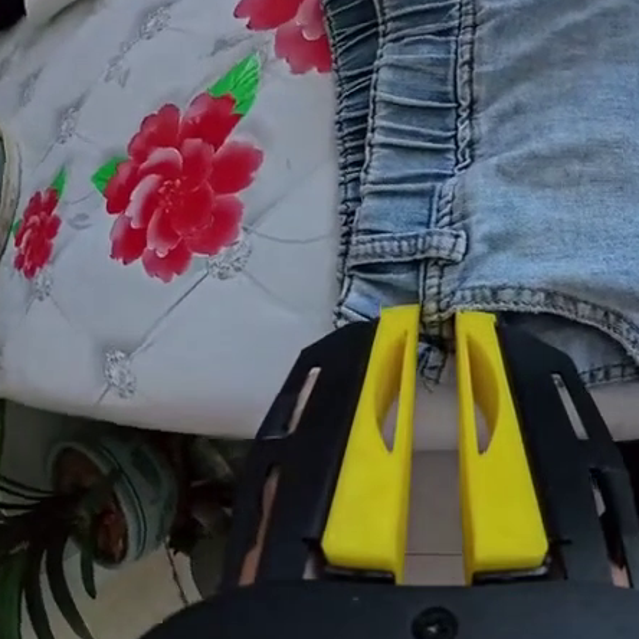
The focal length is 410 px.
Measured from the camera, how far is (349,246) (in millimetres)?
193

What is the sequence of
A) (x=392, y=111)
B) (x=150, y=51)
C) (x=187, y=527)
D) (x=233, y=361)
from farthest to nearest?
(x=187, y=527), (x=150, y=51), (x=233, y=361), (x=392, y=111)

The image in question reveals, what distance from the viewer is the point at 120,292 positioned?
248 millimetres

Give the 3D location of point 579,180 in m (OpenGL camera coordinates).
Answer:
(0.106, 0.060, -0.139)

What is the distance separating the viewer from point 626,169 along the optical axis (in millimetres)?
128

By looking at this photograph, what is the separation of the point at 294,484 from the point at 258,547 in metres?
0.014

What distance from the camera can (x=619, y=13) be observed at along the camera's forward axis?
0.394ft

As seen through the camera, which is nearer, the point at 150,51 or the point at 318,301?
the point at 318,301

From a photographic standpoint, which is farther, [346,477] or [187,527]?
[187,527]

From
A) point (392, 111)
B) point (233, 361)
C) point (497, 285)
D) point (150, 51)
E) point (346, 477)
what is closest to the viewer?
point (346, 477)

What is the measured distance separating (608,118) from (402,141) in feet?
0.311

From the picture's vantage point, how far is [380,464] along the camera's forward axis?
0.250 feet

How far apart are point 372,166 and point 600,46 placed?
0.125 metres

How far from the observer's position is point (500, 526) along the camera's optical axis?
2.36 inches

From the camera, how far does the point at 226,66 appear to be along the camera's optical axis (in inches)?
9.01

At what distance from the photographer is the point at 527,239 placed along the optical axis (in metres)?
0.144

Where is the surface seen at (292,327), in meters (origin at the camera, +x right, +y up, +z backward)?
(-0.013, -0.004, -0.205)

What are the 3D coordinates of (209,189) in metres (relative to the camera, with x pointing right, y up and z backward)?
(-0.066, 0.073, -0.227)

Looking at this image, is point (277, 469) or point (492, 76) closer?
point (277, 469)

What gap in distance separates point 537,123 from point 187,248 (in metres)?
0.194

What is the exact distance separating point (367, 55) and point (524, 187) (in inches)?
4.31

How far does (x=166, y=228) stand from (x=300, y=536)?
212mm

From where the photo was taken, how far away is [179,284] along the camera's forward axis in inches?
9.09
